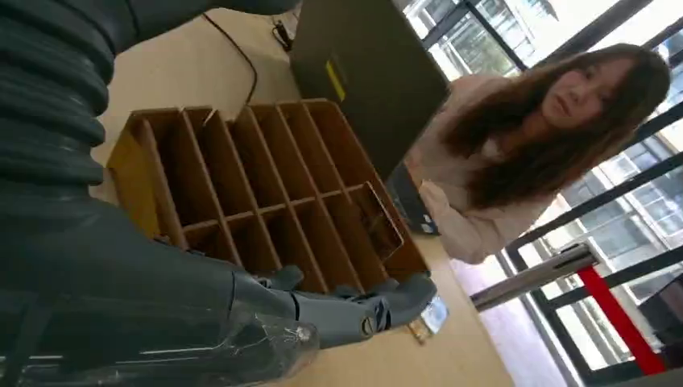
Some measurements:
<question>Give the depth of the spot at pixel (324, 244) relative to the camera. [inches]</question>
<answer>~10.7 in.</answer>
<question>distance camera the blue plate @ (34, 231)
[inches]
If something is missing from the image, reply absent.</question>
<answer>absent</answer>
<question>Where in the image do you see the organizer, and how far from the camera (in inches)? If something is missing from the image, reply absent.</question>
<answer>(266, 193), 10.7 in</answer>
